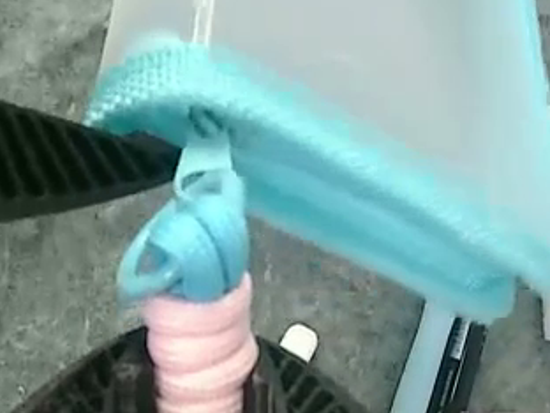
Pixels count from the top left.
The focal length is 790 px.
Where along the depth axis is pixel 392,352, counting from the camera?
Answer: 273 mm
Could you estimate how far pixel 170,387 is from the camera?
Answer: 122 mm
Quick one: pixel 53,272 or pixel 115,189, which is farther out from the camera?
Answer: pixel 53,272
